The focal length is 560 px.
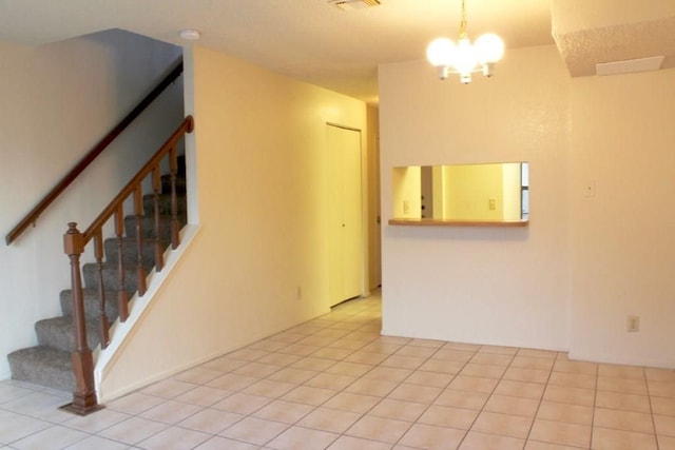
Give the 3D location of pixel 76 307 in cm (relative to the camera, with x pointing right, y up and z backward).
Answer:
(-153, -48, -326)

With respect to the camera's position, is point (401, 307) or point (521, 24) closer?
point (521, 24)

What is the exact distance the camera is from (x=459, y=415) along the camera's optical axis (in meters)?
3.06

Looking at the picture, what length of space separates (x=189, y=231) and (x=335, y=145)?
232 cm

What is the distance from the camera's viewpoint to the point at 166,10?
126 inches

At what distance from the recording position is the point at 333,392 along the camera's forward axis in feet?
11.4

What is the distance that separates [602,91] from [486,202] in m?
1.79

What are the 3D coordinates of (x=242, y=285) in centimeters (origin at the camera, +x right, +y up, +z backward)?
(-77, -49, -451)

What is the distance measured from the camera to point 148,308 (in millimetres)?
3652

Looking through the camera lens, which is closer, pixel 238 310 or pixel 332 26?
pixel 332 26

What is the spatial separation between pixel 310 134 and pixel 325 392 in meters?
2.74

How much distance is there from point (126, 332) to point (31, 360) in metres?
0.73

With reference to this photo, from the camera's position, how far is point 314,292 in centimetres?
552

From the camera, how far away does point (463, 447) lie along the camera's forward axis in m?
2.68

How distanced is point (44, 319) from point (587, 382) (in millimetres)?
3723

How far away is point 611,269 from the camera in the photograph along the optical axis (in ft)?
12.8

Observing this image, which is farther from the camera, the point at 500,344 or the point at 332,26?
the point at 500,344

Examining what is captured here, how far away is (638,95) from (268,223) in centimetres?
298

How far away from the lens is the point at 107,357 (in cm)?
338

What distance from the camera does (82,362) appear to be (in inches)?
128

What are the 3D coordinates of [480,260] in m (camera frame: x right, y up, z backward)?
(1.14, -0.29, -4.43)
